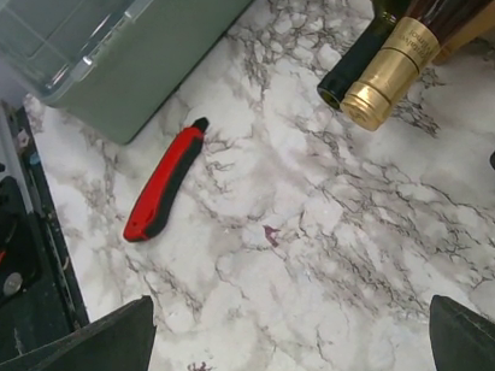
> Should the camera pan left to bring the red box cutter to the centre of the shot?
Yes.
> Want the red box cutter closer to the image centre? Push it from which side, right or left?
Left.
